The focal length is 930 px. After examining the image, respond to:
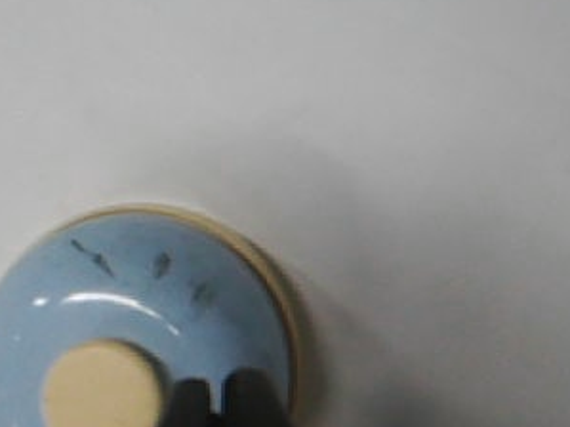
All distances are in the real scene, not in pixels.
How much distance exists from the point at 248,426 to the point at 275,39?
0.106m

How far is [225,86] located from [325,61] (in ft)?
0.068

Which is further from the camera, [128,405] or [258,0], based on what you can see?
[258,0]

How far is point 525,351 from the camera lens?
0.187 m

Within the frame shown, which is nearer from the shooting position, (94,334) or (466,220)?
(94,334)

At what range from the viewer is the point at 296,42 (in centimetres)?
18.8

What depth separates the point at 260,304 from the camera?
15.8 centimetres

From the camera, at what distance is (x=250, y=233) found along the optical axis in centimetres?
18.7

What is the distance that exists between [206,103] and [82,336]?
6.1 centimetres

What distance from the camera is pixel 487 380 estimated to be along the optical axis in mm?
187

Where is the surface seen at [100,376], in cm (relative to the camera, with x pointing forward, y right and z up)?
(14.3, -2.8, -2.5)

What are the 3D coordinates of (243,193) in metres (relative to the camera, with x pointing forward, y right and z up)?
(0.187, -0.008, 0.004)

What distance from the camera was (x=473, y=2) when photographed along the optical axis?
18.8cm

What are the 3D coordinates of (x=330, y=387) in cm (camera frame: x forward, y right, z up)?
(18.7, 0.9, -3.5)

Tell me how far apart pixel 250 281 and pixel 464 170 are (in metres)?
0.054

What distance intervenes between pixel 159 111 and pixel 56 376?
0.065m

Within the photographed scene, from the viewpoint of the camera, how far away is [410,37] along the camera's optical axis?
18.8 centimetres

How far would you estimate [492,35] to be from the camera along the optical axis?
0.618 ft

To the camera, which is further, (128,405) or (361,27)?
(361,27)

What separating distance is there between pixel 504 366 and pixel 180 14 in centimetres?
9.5

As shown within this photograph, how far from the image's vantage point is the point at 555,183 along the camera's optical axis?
7.39 inches
